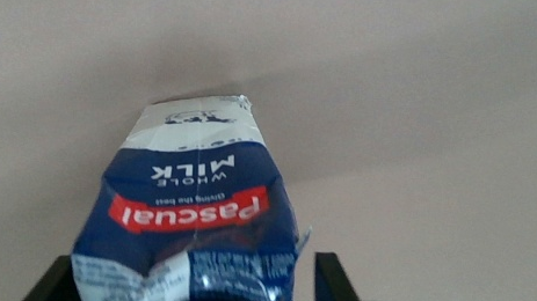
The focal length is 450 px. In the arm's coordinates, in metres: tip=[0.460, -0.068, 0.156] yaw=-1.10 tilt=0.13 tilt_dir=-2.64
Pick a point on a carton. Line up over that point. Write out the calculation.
Carton: pixel (189, 240)
Where the gripper would land: (198, 265)
Offset right in the picture ~ -0.001 m
Offset up in the picture ~ 0.025 m
Picture right, in the arm's axes = (cos(yaw), sin(yaw)) = (cos(-1.10), sin(-1.10)) = (0.454, -0.891)
Picture up, in the arm's axes = (-sin(yaw), cos(yaw)) = (0.891, 0.454)
Move = offset right * picture right + offset up * picture up = -0.001 * (0.454, -0.891) + 0.025 * (0.891, 0.454) = (0.022, 0.012) m
New position = tip + move = (0.460, -0.068) + (0.022, 0.012) = (0.482, -0.056) m
Distance to move = sqrt(0.022**2 + 0.012**2) = 0.025 m
Already lined up (within 0.02 m)? 0.025 >= 0.02, so no
